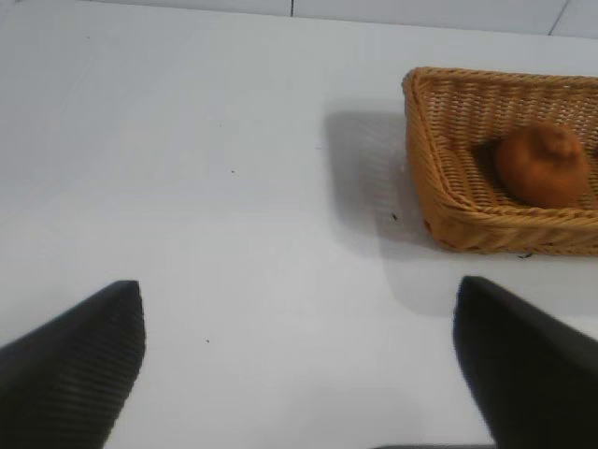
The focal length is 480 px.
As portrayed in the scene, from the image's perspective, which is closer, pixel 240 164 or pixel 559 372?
pixel 559 372

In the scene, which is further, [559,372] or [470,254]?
[470,254]

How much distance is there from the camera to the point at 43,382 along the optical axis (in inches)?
3.07

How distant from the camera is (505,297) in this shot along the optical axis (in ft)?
0.343

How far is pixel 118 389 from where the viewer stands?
0.107m

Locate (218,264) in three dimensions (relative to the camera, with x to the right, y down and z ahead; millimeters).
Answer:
(-78, 45, 436)

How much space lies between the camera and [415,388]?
38.8 cm

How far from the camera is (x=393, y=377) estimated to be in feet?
1.284

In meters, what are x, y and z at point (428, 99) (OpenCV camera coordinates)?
(0.131, -0.121, 0.502)

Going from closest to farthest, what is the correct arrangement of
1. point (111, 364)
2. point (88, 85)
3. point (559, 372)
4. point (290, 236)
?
point (559, 372) → point (111, 364) → point (290, 236) → point (88, 85)

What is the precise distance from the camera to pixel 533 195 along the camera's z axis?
0.485 meters

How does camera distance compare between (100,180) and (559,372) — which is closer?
(559,372)

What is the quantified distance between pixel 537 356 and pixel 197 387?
33.2 centimetres

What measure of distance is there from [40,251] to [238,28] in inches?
15.47

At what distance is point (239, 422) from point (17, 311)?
0.206 metres

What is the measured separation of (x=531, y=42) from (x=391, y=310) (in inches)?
19.70

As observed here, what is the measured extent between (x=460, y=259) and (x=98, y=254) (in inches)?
13.27

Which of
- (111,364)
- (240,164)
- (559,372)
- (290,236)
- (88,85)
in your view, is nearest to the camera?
(559,372)

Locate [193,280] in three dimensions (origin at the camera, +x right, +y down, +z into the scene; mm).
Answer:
(-98, 58, 424)

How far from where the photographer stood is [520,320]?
0.094 meters

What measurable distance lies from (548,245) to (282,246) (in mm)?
244

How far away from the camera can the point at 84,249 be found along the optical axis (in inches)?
17.07

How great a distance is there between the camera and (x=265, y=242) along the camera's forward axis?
1.488ft
